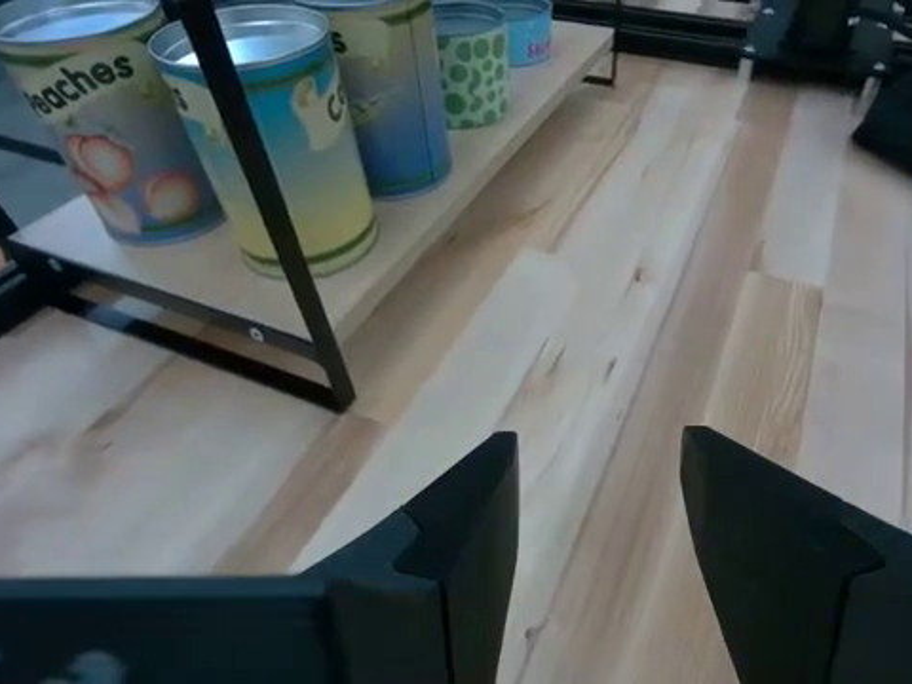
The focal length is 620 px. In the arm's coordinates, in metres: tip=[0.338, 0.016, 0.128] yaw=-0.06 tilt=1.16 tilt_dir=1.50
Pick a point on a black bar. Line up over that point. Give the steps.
Black bar: at (94, 312)
Where the gripper would land: below the picture
Gap right in the picture ≈ -0.259 m
Gap up in the picture ≈ 0.195 m
Picture right, in the arm's axes = (cos(yaw), sin(yaw)) = (cos(-0.06), sin(-0.06)) = (0.998, -0.060)
Picture up, in the arm's axes = (-sin(yaw), cos(yaw)) = (0.060, 0.998)
Move = gap right * picture right + gap up * picture up = -0.259 * (0.998, -0.060) + 0.195 * (0.060, 0.998) = (-0.247, 0.210) m
Target = tip + move = (0.338, 0.016) + (-0.247, 0.210) = (0.091, 0.226) m
Length of the move = sqrt((-0.247)^2 + 0.210^2) = 0.324 m
Lined up already (within 0.02 m)? 0.324 >= 0.02, so no
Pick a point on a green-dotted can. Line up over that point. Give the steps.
Green-dotted can: at (470, 37)
Where the gripper would land: below the picture
Gap right in the picture ≈ -0.052 m
Gap up in the picture ≈ 0.314 m
Picture right, in the arm's axes = (cos(yaw), sin(yaw)) = (cos(-0.06), sin(-0.06)) = (0.998, -0.060)
Picture up, in the arm's axes = (-sin(yaw), cos(yaw)) = (0.060, 0.998)
Move = gap right * picture right + gap up * picture up = -0.052 * (0.998, -0.060) + 0.314 * (0.060, 0.998) = (-0.033, 0.316) m
Target = tip + move = (0.338, 0.016) + (-0.033, 0.316) = (0.305, 0.332) m
Length of the move = sqrt((-0.033)^2 + 0.316^2) = 0.318 m
Lined up already (within 0.02 m)? 0.318 >= 0.02, so no
